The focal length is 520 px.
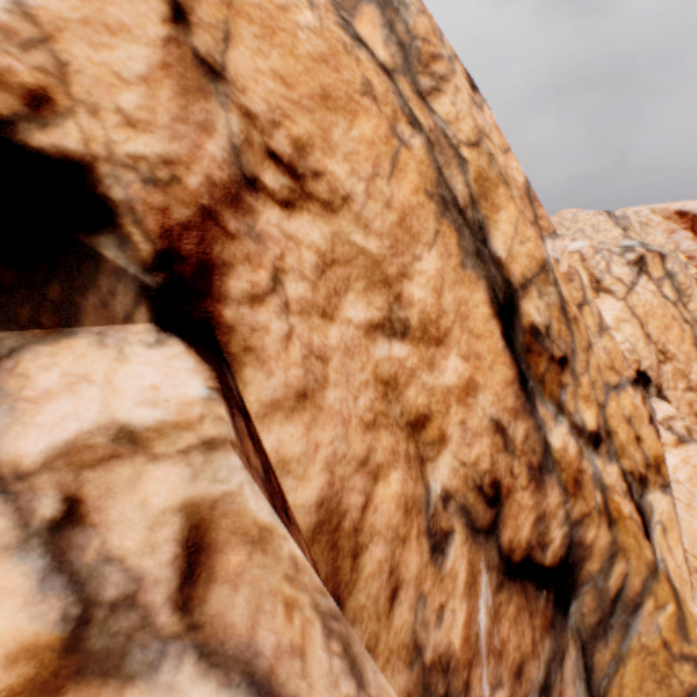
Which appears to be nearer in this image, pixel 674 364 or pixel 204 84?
pixel 204 84

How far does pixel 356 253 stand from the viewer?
6.01 meters

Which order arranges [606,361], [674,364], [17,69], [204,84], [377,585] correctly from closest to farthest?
[17,69] → [204,84] → [377,585] → [606,361] → [674,364]

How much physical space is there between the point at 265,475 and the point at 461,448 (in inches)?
148

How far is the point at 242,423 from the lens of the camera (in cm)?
360

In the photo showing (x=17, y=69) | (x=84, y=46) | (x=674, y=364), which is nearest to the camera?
(x=17, y=69)

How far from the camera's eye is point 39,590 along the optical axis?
2.42 metres

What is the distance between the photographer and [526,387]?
320 inches

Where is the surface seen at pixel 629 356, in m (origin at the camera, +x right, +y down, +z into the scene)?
(13.47, 0.31, 24.79)

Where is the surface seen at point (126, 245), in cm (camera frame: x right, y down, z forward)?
(-157, -74, 371)

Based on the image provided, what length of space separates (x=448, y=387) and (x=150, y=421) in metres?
4.41

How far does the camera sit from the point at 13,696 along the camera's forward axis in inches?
85.1

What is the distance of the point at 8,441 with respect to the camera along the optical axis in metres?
2.86

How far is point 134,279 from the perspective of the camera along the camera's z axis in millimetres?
3728

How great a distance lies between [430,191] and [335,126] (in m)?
1.81

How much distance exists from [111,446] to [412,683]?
13.4 ft

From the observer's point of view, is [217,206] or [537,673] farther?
[537,673]

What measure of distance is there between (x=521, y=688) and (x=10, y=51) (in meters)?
8.47

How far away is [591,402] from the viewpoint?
9.62 m

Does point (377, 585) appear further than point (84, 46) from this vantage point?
Yes

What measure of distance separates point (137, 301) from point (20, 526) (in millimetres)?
1710

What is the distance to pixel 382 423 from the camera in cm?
569

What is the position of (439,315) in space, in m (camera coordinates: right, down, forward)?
(1.22, -0.46, 6.91)
